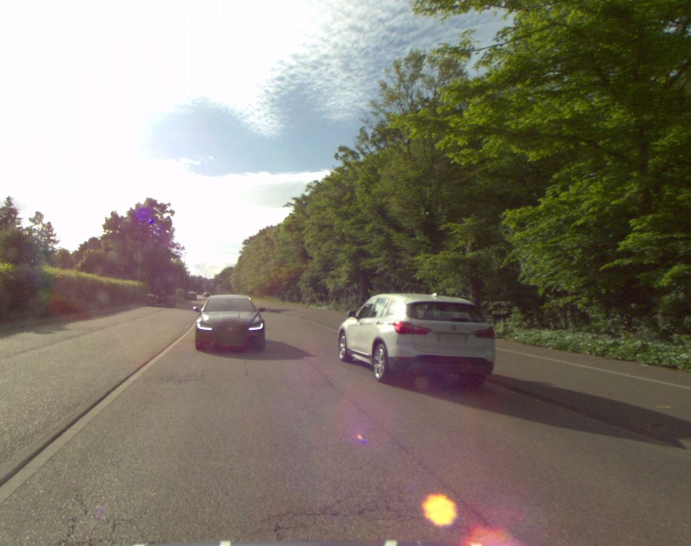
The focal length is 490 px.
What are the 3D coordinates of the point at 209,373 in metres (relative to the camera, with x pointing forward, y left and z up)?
(9.39, 2.77, -2.01)

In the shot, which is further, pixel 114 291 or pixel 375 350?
pixel 114 291

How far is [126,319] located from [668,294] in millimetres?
21286

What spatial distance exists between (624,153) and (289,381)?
10.6m

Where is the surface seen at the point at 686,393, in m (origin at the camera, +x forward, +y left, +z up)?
(10.08, -5.59, -2.12)

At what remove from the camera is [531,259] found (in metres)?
15.8

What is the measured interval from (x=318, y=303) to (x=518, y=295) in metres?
30.2

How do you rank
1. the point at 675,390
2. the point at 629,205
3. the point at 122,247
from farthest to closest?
1. the point at 122,247
2. the point at 629,205
3. the point at 675,390

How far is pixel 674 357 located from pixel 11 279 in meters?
20.2

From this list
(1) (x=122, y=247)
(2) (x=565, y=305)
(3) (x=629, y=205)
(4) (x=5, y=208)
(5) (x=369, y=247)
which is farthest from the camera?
(1) (x=122, y=247)

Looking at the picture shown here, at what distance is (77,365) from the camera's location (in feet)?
30.6

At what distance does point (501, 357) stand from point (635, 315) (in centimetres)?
1072

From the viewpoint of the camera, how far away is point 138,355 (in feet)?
37.8

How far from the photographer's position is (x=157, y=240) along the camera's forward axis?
65994mm

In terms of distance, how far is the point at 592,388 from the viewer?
10.2 metres

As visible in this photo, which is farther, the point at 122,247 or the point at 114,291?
the point at 122,247

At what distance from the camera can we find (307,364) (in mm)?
11658

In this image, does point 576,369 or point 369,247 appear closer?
point 576,369

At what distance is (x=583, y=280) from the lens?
15604 millimetres

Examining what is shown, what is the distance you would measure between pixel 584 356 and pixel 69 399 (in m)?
12.2

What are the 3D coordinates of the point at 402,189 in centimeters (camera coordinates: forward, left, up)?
(2500, -227, 393)

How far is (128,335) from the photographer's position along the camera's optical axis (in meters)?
16.0

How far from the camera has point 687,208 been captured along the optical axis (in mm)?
14718
